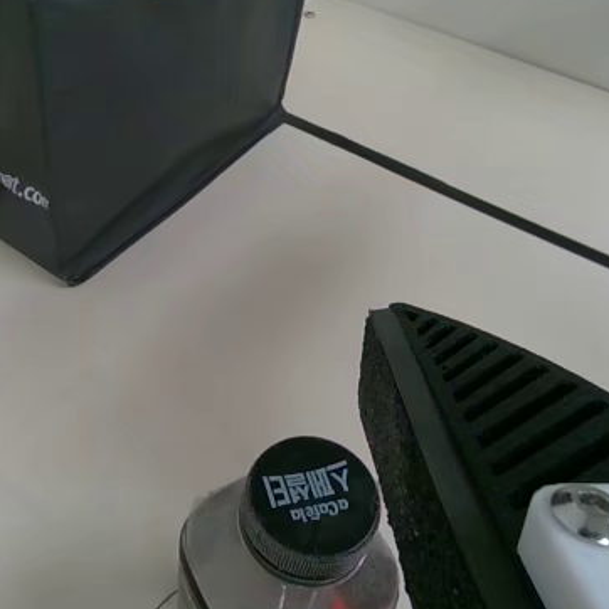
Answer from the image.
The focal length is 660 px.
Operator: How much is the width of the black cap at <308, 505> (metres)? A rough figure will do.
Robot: about 0.04 m
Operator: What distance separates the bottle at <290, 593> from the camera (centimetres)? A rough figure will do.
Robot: about 19 cm
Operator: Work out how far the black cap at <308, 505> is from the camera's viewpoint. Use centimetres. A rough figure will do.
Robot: about 18 cm
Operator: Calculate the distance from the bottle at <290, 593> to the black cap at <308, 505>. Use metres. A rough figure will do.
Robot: about 0.03 m
